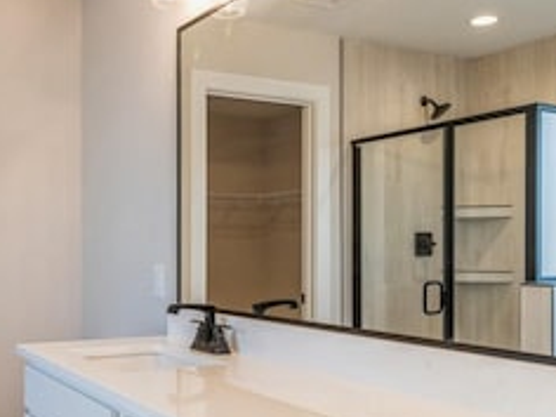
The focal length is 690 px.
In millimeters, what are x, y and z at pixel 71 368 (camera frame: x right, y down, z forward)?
(-523, 406, 1663)

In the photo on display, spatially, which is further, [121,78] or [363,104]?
[121,78]

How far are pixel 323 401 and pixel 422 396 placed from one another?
21 centimetres

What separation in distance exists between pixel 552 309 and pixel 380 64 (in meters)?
0.68

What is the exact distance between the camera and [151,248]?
2563 millimetres

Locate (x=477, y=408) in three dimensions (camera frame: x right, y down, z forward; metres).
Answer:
(0.38, 0.39, 1.39)

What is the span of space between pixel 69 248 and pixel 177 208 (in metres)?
0.96

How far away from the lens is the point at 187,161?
235 cm

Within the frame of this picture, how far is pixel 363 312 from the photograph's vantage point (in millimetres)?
1674

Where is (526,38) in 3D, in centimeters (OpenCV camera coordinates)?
(45, -31, 138)

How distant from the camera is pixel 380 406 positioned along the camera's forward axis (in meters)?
1.44

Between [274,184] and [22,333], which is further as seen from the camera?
[22,333]

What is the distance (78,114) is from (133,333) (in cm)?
112

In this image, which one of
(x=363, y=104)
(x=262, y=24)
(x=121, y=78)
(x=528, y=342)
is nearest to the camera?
(x=528, y=342)

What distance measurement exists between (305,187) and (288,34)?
1.41 ft

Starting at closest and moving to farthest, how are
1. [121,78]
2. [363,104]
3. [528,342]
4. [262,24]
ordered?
[528,342]
[363,104]
[262,24]
[121,78]

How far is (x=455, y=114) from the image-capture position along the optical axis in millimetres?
1496

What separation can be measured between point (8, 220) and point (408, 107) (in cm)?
202

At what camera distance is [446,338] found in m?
1.48

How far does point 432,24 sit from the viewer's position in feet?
5.14

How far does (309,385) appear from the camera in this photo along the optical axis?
5.44 feet

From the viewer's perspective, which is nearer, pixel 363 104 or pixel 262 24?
pixel 363 104

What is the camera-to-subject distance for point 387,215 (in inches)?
65.3
